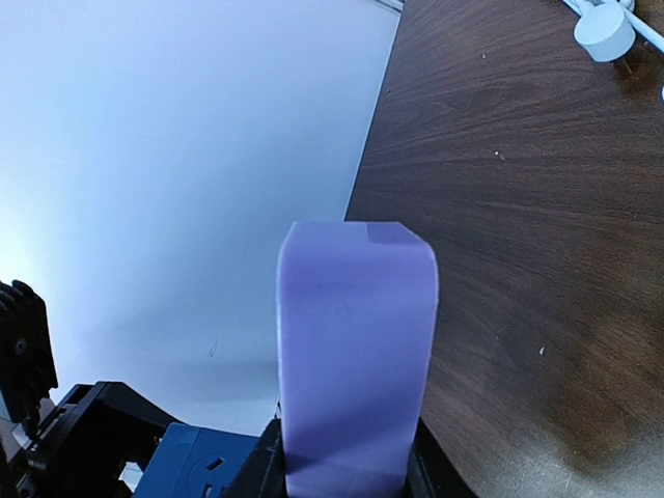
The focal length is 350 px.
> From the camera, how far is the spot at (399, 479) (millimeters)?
Its depth is about 73 mm.
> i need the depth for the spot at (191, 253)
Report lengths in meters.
Estimated at 0.504 m.
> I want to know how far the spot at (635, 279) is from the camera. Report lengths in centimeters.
Approximately 13.4 cm.
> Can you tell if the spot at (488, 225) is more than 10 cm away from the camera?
yes
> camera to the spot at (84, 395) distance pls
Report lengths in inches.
I'd say 5.8 in.
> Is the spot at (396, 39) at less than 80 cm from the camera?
yes
